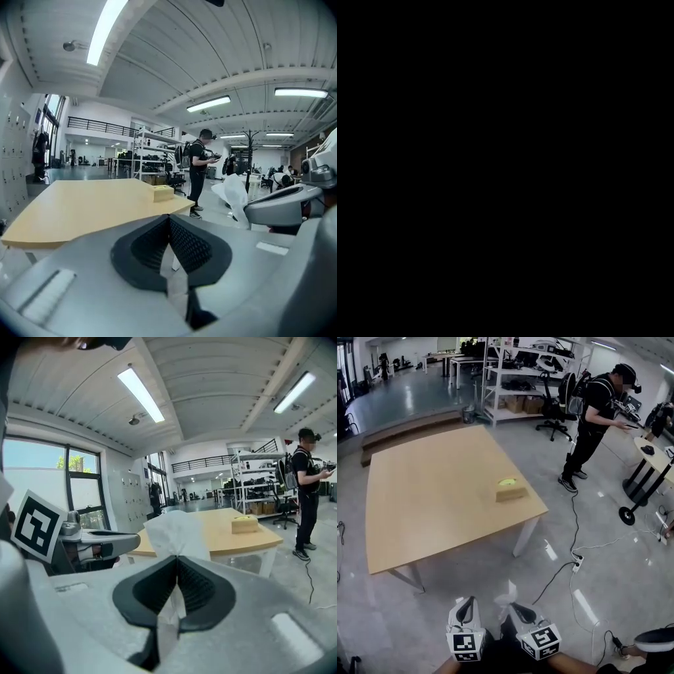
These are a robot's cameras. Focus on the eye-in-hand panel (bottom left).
If you measured straight from the tan tissue box at (244, 524) to the spot at pixel (175, 452) with a ruler, what would you get (m)?
5.14
Farther one, the tan tissue box at (244, 524) or the spot at pixel (175, 452)?
spot at pixel (175, 452)
Measure how far the spot at pixel (128, 485) and the spot at pixel (158, 485) are from each other. [m]
1.35
In terms of distance from the camera, does the spot at pixel (261, 470) exceed the spot at pixel (158, 485)? Reply YES or NO.
NO
How far away does the spot at pixel (220, 456) sit from the point where this was shot (m)?
4.20
Could you estimate how far the spot at pixel (103, 451) is from the camera (m)?
2.22
